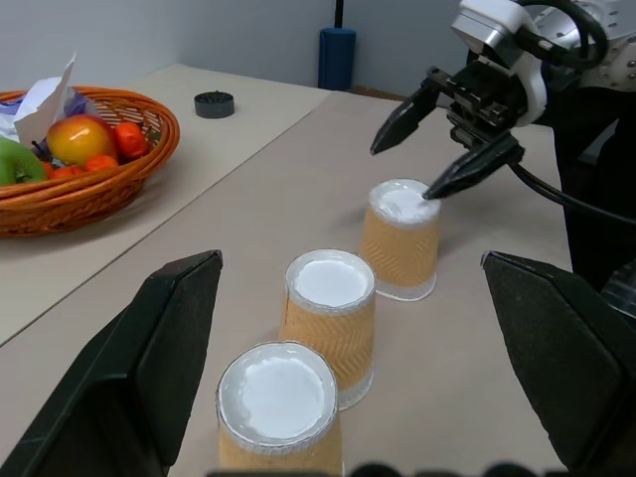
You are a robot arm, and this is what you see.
**What's the camera's distance to the spot at pixel (169, 277)? Tell me briefly.**
Approximately 7.7 centimetres.

**Compute the depth of the spot at pixel (420, 286) in camera coordinates. Tell me briefly.**
It's about 31.7 centimetres away.

**Where along the depth axis is the spot at pixel (503, 59), counting from the camera? Tell me briefly.**
I'd estimate 24.8 centimetres.

